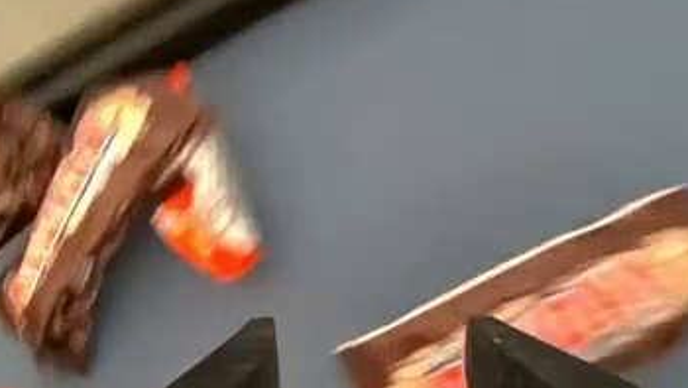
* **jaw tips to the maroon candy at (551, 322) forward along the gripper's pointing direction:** 0.03 m.
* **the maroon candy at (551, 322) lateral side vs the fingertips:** Right.
